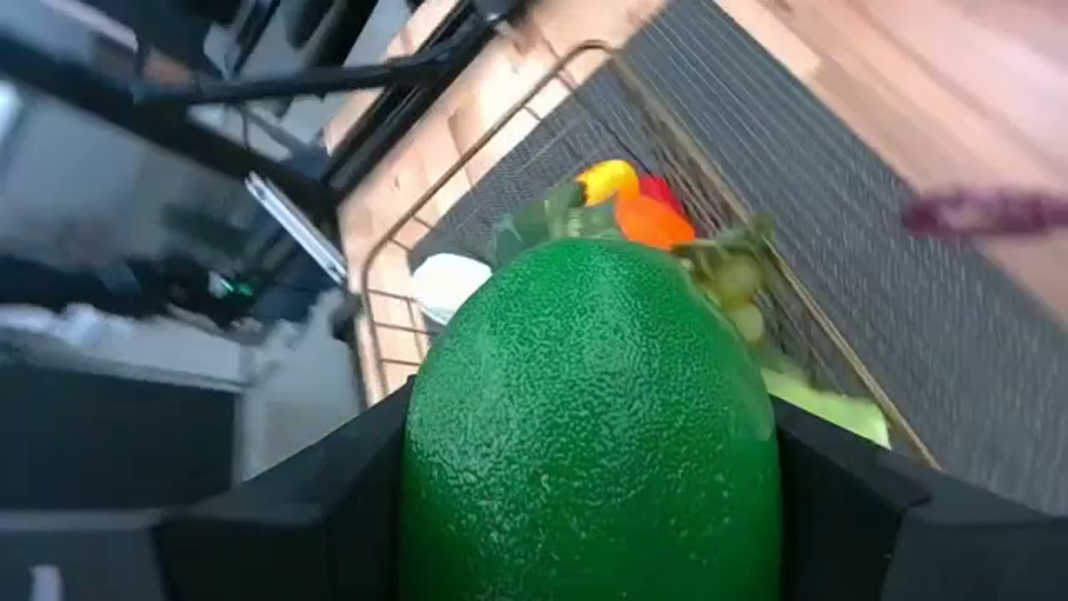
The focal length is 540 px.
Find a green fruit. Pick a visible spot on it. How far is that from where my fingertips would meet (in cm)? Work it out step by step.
Where the fingertips would meet: pixel (578, 396), depth ~ 10.9 cm
Green fruit: pixel (588, 436), depth ~ 7.1 cm
Forward = object depth - fingertip depth = 7.1 - 10.9 = -3.8 cm
Right of the fingertips ~ -0.2 cm
Down from the fingertips ~ -0.1 cm
Distance = sqrt(forward**2 + right**2 + down**2) = sqrt((-3.8)**2 + (-0.2)**2 + (-0.1)**2) = 3.8 cm
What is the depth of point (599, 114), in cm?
44.8
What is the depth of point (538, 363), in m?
0.075
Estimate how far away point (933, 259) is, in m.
0.274
